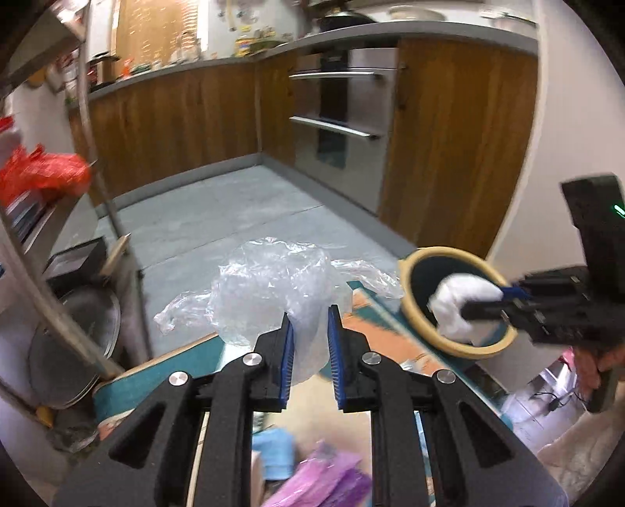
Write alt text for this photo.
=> Two black grippers handle crumpled plastic and a white item in a kitchen with wooden cabinets.
Find the depth of the steel rack @ (110, 209). No need to be exact.
=> 0.55 metres
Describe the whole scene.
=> A black gripper with blue-lined fingers is at a clump of clear plastic in a kitchen. Wood-fronted cabinets and a stainless steel appliance curve around a grey floor behind it. On the right, a second gripper holds something white and crumpled over a round bin with a pale yellow rim.
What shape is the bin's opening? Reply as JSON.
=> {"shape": "round"}
How far would I have to move to get from the spot at pixel (136, 157) to the steel rack @ (110, 209) in a straight line? No need to be exact.
=> 0.79 metres
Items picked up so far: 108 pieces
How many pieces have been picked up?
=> So far, 108 pieces have been picked up.
